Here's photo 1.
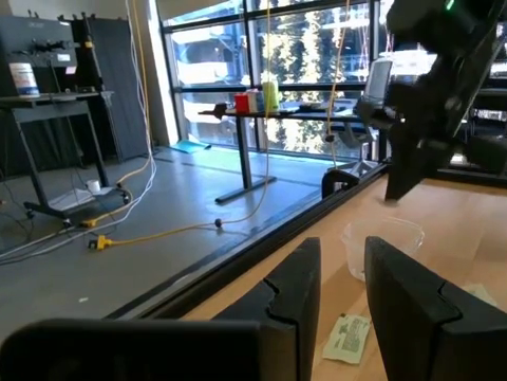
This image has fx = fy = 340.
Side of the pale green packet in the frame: right.
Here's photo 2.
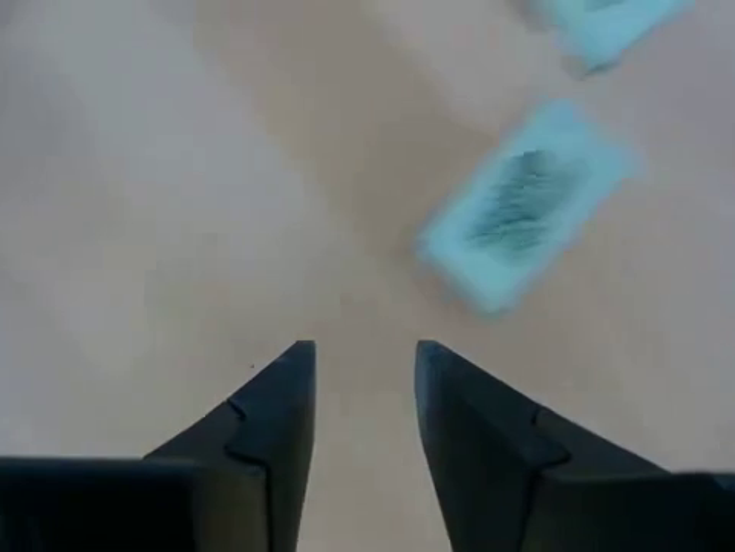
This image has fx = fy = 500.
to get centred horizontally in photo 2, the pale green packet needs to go left.
